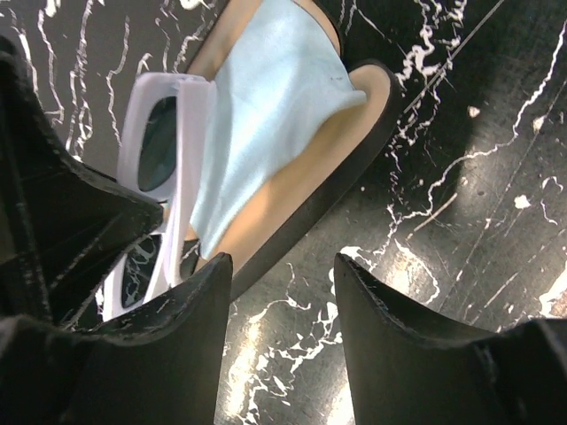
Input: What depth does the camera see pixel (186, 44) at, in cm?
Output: 20.3 cm.
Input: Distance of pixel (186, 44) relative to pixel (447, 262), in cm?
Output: 19.3 cm.
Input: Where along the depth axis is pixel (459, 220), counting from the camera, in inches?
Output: 6.9 in.
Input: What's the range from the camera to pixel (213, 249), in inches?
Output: 8.3 in.
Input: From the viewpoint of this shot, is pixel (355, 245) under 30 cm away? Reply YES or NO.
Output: YES.
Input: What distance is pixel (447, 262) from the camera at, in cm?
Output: 18.4 cm.
